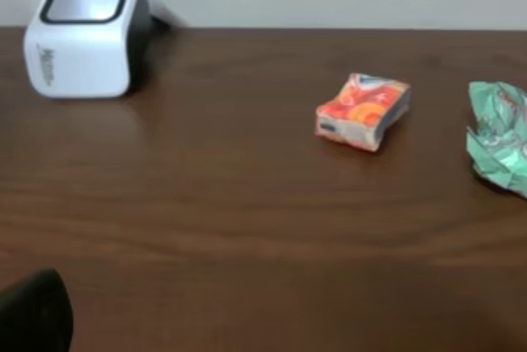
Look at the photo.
The span of the small orange packet at pixel <366, 112> from edge to edge is 54 millimetres.
The z-distance from the camera to the green packet at pixel <512, 142> is 359 millimetres.
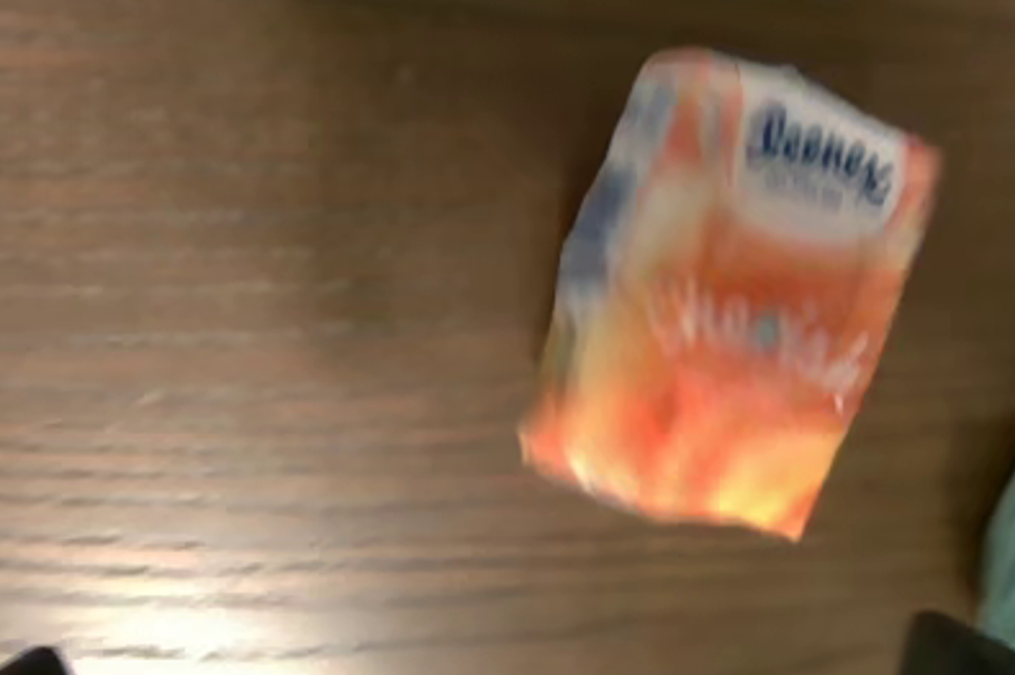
The z-distance from the camera to the small orange packet is 137 millimetres.
